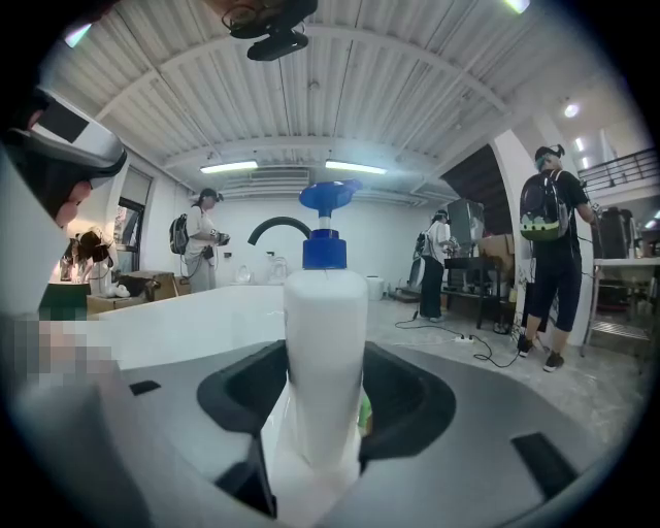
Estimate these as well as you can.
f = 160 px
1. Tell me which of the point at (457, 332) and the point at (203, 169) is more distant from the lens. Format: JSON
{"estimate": "point at (203, 169)"}
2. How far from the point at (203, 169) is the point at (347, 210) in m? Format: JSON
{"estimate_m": 3.24}
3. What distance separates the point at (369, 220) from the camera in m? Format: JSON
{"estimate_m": 3.79}
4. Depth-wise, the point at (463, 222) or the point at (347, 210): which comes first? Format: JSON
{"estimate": "point at (463, 222)"}
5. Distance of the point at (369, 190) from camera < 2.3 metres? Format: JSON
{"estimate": false}
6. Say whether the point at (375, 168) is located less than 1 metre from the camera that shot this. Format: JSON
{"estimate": false}
